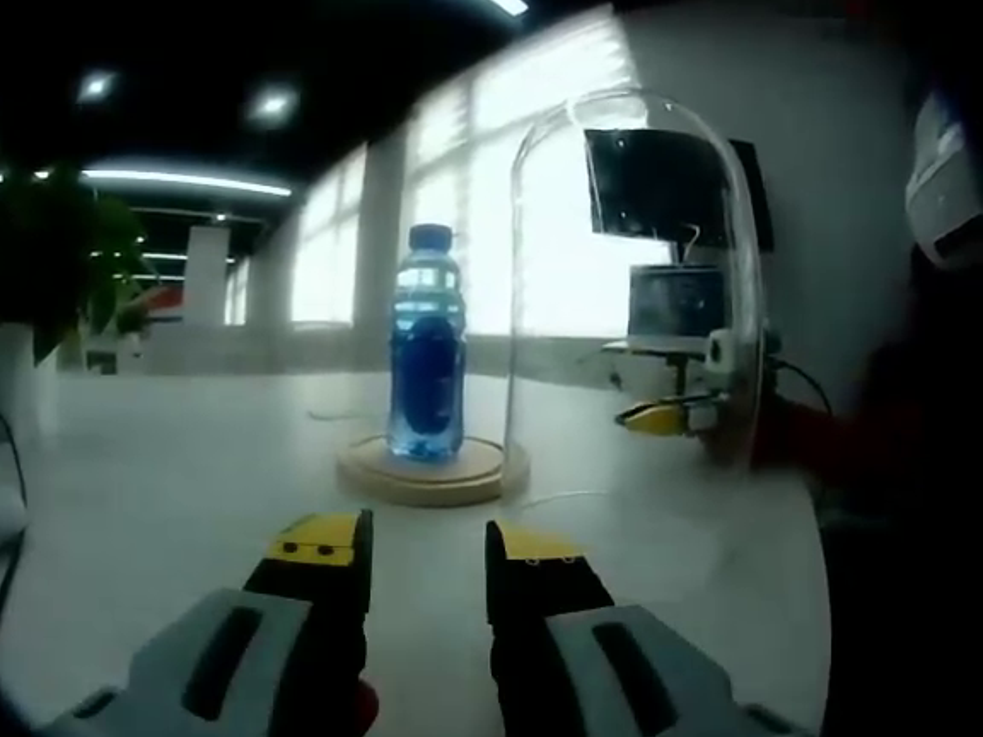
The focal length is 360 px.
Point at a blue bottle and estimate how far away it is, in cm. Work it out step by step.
Pixel: (427, 311)
Edges: (391, 341), (462, 344)
Size in the image = sqrt((462 - 391)^2 + (344 - 341)^2) = 71 px
True size: about 6.3 cm
Distance = focal length * true size / size in the image = 360 * 6.3 / 71 = 31.9 cm
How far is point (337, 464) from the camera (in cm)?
35.6
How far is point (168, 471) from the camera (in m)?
0.278
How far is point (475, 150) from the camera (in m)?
1.833
